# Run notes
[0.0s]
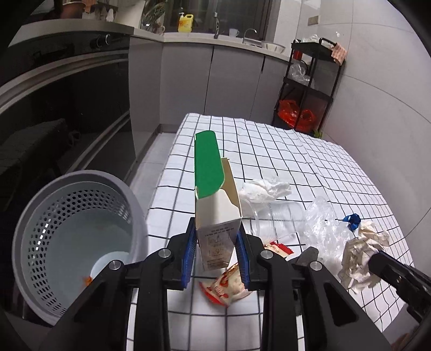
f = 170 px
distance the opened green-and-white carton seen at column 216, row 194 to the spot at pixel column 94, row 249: 41.9 centimetres
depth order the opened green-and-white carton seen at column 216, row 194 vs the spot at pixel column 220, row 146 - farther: The spot at pixel column 220, row 146
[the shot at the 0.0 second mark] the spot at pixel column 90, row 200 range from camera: 26.3 centimetres
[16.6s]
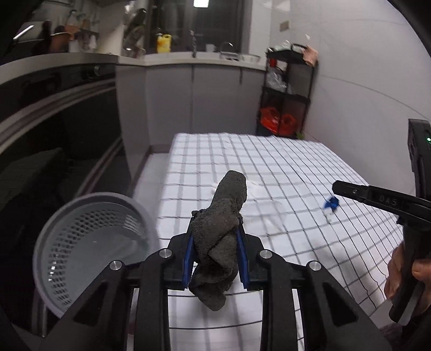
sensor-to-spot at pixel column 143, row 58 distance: 124.7 centimetres
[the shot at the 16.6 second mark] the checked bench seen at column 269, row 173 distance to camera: 43.1 centimetres
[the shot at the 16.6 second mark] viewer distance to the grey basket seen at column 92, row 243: 29.5 centimetres
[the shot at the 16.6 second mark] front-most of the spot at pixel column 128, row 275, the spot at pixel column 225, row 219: The spot at pixel column 128, row 275
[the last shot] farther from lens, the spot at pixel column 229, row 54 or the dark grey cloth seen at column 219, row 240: The spot at pixel column 229, row 54
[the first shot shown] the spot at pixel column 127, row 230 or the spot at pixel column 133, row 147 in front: The spot at pixel column 127, row 230
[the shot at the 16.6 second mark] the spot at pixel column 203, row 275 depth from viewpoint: 10.5 centimetres
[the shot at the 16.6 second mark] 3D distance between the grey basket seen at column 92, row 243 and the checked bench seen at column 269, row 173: 49.5 centimetres
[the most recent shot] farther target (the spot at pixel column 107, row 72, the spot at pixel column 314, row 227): The spot at pixel column 107, row 72
